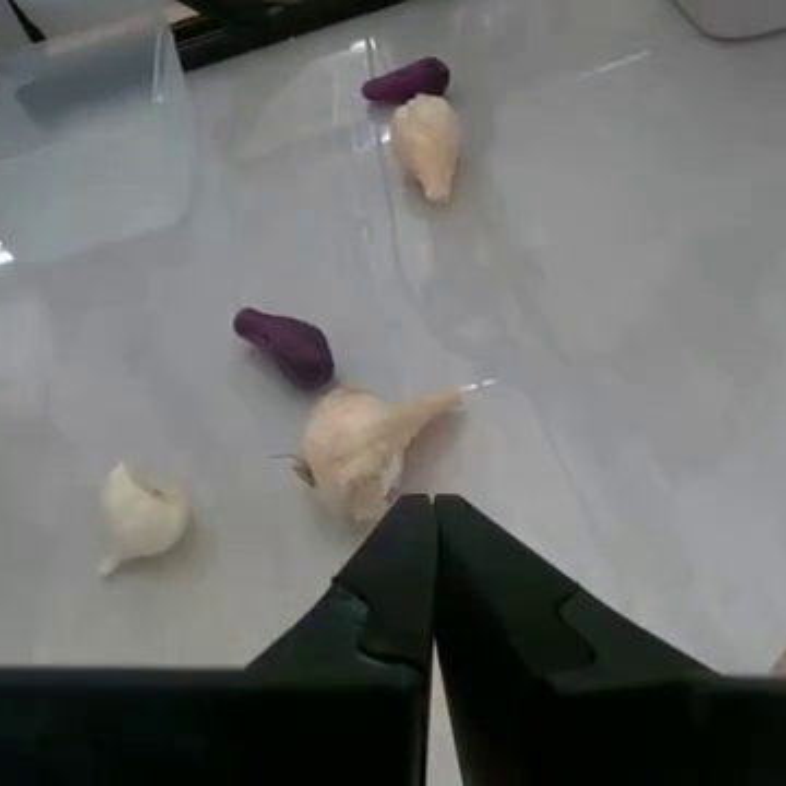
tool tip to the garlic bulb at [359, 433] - 12.6 cm
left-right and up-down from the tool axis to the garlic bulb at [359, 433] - 1.4 cm left / 3.8 cm down
